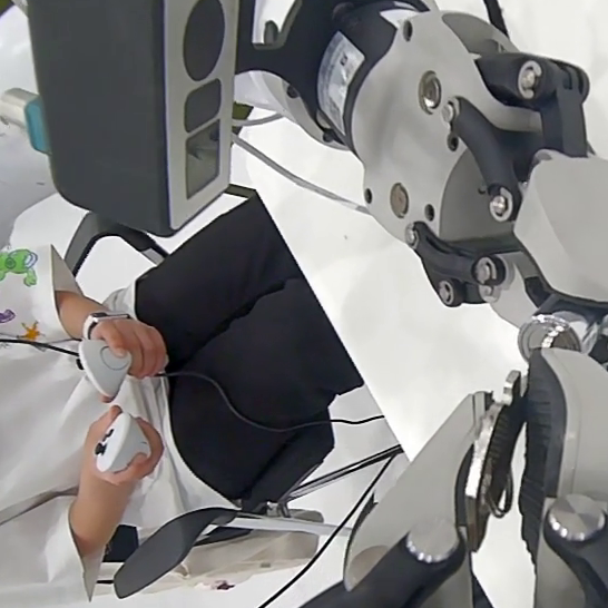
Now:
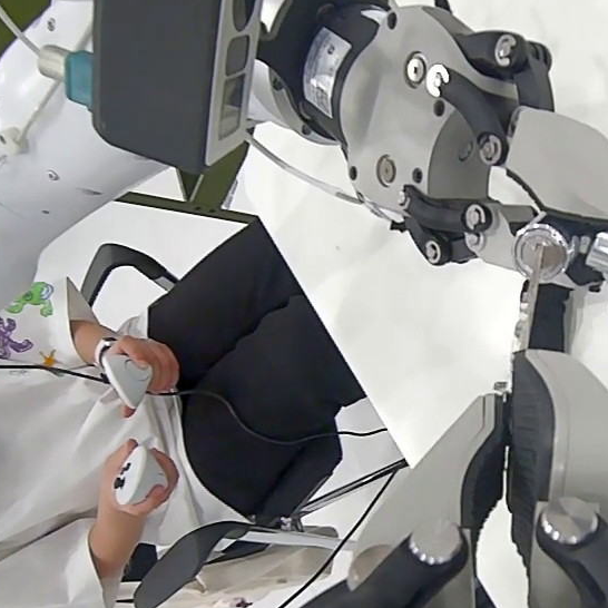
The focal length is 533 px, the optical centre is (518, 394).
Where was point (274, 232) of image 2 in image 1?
[274, 210]
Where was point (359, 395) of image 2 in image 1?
[356, 384]
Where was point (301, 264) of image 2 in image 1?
[302, 246]
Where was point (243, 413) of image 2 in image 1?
[235, 398]
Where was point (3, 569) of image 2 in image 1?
out of view
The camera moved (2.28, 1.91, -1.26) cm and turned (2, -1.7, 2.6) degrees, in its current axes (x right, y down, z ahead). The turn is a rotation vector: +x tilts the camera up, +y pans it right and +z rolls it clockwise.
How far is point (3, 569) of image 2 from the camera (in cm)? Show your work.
Same point in image 1: out of view, so can't triangulate
Depth ≈ 70.0 cm
